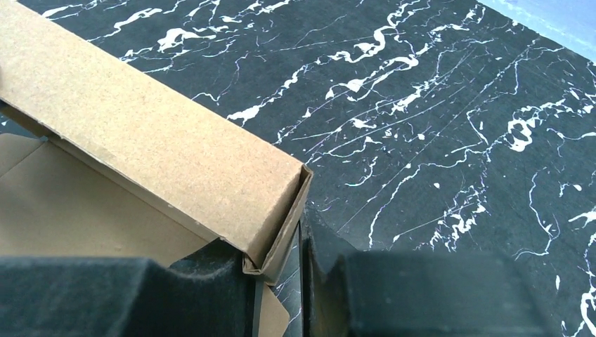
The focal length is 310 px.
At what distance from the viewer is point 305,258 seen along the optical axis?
8.3 cm

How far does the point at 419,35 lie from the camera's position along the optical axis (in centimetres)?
34.8

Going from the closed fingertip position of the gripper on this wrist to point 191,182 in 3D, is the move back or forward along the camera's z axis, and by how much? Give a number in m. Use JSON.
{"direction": "back", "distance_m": 0.057}

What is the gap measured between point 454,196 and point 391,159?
0.06 m

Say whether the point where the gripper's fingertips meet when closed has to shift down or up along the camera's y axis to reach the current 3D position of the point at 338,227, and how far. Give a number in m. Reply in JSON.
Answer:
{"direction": "down", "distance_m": 0.023}

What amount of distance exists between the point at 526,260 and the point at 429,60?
0.21 metres

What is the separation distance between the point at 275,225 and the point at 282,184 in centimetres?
1.4

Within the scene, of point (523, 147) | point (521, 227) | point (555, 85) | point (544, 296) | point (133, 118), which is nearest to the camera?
point (133, 118)

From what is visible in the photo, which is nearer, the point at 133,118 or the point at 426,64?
the point at 133,118

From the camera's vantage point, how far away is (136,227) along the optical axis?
0.20 metres

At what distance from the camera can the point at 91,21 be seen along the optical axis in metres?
0.31

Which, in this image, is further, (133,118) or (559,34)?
(559,34)

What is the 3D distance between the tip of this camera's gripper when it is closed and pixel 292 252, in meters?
0.07

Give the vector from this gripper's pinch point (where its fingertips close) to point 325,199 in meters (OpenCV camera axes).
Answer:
(0.028, 0.003, 0.080)

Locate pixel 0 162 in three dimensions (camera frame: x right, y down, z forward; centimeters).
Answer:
(-21.3, -0.7, 21.6)

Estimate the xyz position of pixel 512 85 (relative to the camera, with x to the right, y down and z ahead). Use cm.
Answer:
(22.6, -9.1, 31.8)

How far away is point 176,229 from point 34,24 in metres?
0.13

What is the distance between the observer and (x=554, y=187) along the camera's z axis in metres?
0.25

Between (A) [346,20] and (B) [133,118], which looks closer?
(B) [133,118]

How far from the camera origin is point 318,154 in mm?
250

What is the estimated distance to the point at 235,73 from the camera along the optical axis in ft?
0.95

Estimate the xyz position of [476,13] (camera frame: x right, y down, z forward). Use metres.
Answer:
(0.226, -0.201, 0.383)

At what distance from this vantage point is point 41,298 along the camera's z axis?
0.03m

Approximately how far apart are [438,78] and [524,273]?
0.20 meters

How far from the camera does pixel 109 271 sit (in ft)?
0.11

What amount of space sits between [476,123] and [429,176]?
0.09m

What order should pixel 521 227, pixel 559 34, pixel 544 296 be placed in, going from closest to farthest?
1. pixel 544 296
2. pixel 521 227
3. pixel 559 34
